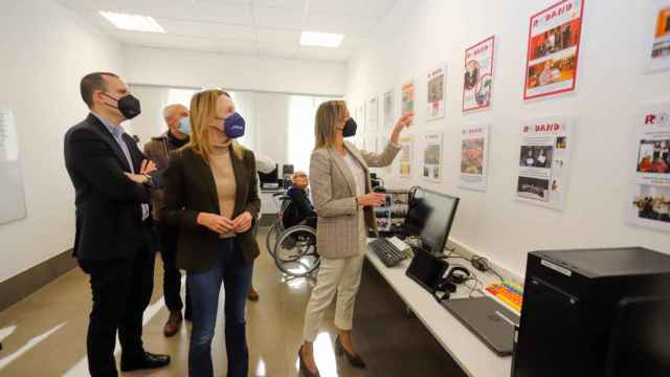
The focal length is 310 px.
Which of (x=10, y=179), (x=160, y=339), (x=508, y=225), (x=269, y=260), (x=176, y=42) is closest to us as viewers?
(x=508, y=225)

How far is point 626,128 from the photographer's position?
1.06 metres

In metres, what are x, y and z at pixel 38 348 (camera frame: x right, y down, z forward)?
(-1.98, 1.06, 2.04)

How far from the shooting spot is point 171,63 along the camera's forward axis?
482cm

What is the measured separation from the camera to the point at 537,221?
1434mm

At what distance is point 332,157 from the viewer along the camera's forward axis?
1590mm

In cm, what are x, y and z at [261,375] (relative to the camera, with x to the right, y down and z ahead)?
(-44, 112, 182)

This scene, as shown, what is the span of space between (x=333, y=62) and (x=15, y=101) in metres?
4.08

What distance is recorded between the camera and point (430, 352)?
2.04 metres

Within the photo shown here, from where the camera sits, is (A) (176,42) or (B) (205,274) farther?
(A) (176,42)

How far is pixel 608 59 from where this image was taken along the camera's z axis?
1.12 meters

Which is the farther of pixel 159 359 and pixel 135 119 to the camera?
pixel 135 119

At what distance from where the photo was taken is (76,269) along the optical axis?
133 inches

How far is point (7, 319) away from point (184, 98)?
3.67m

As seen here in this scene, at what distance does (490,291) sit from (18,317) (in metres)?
3.40

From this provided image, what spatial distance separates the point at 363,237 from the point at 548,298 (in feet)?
3.59

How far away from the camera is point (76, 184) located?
55.6 inches

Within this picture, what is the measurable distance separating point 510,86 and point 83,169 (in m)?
2.08

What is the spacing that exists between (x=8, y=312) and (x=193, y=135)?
2.62 m

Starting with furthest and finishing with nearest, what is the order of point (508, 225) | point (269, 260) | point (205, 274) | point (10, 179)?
point (269, 260) > point (10, 179) > point (508, 225) > point (205, 274)

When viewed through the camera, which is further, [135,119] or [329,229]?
[135,119]

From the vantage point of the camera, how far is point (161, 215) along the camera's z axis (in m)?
1.35

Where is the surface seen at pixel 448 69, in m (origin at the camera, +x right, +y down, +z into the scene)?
(0.80, -0.84, 2.16)
